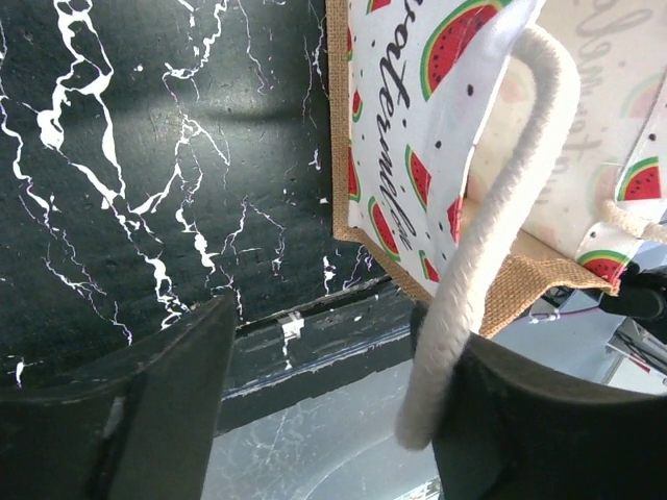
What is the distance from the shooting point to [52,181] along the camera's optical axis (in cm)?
22.9

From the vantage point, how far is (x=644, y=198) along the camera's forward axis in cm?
24.0

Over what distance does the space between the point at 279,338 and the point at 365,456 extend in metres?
0.311

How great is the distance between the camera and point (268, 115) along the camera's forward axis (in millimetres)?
262

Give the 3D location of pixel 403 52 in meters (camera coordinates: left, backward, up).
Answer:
(-0.036, -0.189, 0.093)

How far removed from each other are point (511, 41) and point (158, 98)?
0.606 ft

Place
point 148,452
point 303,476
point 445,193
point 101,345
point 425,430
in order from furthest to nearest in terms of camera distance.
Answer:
point 303,476
point 101,345
point 445,193
point 425,430
point 148,452

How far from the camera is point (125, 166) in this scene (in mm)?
241

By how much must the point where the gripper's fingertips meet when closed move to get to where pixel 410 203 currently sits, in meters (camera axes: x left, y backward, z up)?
(-0.047, -0.070, 0.045)

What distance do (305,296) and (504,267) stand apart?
17.4 centimetres

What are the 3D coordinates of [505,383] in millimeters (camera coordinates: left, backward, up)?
(-32, -71, -23)

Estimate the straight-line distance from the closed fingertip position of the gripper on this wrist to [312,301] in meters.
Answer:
0.220

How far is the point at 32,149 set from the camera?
217 millimetres

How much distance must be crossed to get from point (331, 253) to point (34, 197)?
0.687ft

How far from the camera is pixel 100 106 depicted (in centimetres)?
22.0

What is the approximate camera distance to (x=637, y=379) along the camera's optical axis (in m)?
0.804

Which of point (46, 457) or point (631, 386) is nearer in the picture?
point (46, 457)

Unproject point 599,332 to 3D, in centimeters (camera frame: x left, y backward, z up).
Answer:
(-48.3, -71.2, -14.1)

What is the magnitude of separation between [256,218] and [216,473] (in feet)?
1.023

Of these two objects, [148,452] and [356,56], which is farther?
[356,56]

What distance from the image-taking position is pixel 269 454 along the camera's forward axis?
468 millimetres

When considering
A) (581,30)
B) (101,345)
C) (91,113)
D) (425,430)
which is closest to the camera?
(425,430)

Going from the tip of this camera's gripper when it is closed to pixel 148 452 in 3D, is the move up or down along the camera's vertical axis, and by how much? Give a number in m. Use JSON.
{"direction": "down", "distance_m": 0.019}

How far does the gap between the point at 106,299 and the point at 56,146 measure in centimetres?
10.9

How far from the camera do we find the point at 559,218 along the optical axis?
11.14 inches

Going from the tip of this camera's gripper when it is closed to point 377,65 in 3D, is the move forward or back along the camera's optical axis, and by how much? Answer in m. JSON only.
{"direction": "forward", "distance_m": 0.064}

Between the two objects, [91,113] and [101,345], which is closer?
[91,113]
